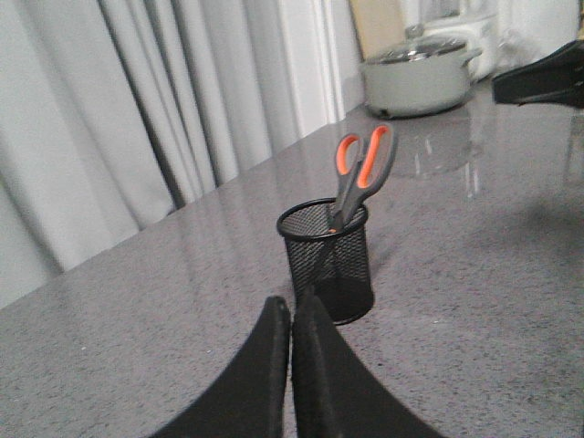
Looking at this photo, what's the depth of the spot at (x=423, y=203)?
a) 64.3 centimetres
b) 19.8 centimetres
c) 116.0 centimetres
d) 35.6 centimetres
a)

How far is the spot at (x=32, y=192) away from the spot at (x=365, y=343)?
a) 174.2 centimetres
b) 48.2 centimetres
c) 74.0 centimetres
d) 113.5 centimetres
b)

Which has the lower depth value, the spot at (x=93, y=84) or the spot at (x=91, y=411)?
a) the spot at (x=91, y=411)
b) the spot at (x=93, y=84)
a)

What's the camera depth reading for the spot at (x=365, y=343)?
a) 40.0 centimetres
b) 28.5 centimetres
a)

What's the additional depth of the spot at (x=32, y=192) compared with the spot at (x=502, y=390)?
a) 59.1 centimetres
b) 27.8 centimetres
b)

